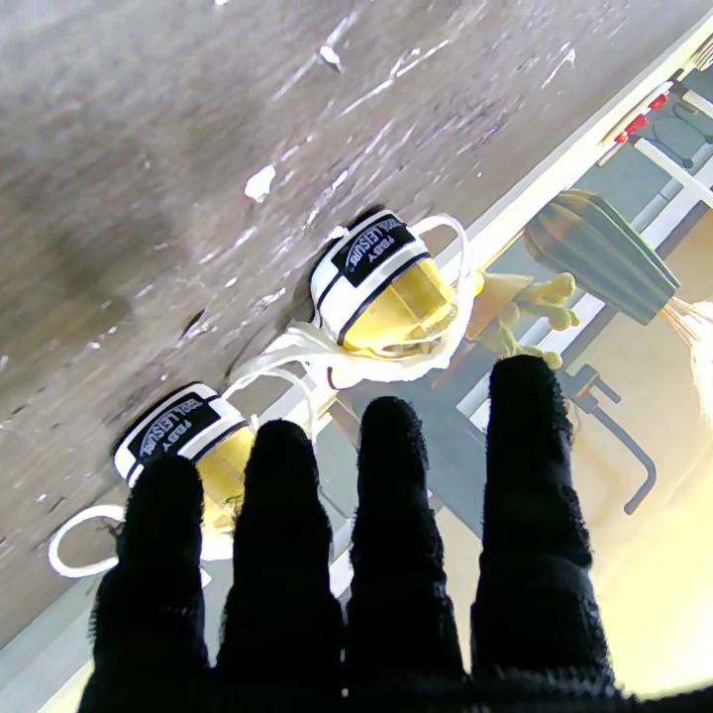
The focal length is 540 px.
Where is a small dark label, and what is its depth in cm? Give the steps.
Pixel: (381, 239)
Edge pixels: (341, 273), (402, 223)
Size in pixels = sqrt((402 - 341)**2 + (273 - 223)**2) = 79 px
Actual size ~ 4.0 cm
Distance = focal length * actual size / size in pixels = 540 * 4.0 / 79 = 27.3 cm
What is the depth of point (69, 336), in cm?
15.2
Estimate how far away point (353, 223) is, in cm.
27.2
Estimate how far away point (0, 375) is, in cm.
14.0
